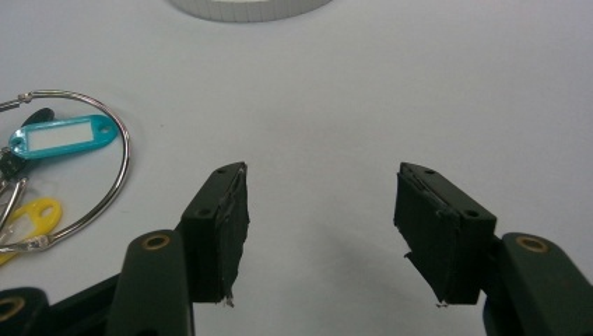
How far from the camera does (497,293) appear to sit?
65mm

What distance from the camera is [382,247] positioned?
13.3 cm

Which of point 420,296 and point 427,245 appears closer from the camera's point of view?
point 427,245

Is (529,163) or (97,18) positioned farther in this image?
(97,18)

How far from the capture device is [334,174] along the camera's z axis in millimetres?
154

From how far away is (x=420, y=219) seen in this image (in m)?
0.084

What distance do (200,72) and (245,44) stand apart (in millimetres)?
40

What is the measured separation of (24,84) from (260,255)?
0.196 meters

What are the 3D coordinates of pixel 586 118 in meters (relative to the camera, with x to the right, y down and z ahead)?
(0.166, -0.028, 0.173)

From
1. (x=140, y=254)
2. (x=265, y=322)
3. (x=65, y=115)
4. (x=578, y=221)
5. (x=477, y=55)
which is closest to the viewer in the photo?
(x=140, y=254)

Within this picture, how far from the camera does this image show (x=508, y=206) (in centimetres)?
14.3

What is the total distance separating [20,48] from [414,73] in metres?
0.276

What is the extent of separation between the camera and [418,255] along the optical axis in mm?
85

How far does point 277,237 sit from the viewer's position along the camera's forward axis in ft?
0.447

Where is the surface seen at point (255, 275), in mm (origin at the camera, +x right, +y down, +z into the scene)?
(-17, 45, 127)

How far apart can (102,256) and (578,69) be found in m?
0.293

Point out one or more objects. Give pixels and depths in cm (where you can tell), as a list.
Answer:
- yellow tag [28,214]: 14.2 cm
- metal key ring [66,182]
- teal tag [63,137]: 16.0 cm

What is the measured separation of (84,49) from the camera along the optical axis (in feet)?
0.706
